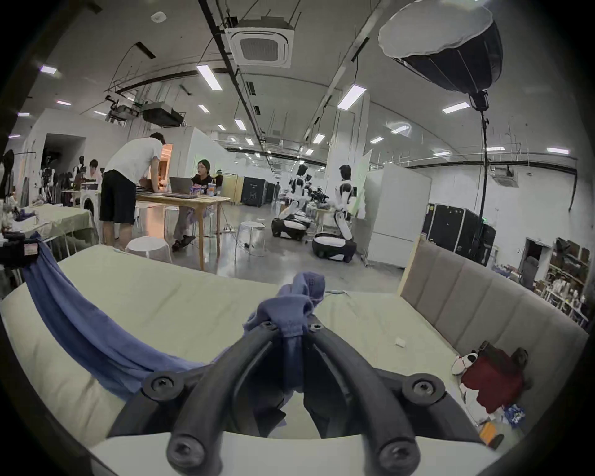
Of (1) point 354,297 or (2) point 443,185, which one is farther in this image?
(2) point 443,185

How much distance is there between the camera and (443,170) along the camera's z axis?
16.949 ft

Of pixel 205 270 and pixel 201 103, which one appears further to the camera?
pixel 201 103

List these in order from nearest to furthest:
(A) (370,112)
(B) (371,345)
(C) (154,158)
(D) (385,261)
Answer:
(B) (371,345) → (C) (154,158) → (D) (385,261) → (A) (370,112)

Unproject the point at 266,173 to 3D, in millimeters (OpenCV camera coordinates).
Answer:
(-1376, -2896, 7486)

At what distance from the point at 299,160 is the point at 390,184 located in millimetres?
5633

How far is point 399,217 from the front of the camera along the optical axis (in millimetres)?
2670

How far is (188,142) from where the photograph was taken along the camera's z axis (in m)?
5.034

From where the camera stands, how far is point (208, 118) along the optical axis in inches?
227.85

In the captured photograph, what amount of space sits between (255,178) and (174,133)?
158.86 inches

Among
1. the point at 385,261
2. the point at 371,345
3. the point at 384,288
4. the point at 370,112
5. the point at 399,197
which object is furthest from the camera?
the point at 370,112

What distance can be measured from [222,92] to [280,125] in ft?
10.483

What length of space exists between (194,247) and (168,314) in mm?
2067

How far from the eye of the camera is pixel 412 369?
0.382 metres

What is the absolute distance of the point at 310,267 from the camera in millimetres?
2382

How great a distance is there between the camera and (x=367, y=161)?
307.8 cm

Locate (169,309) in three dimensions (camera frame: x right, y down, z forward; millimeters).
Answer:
(-447, 248, 478)

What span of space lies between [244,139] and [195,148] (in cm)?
243.6

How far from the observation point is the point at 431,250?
2.388 ft

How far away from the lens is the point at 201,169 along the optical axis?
2122mm

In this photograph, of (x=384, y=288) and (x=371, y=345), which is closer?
(x=371, y=345)

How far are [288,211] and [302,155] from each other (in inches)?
203.18

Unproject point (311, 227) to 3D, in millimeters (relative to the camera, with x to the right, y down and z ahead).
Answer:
(315, -251, 4078)
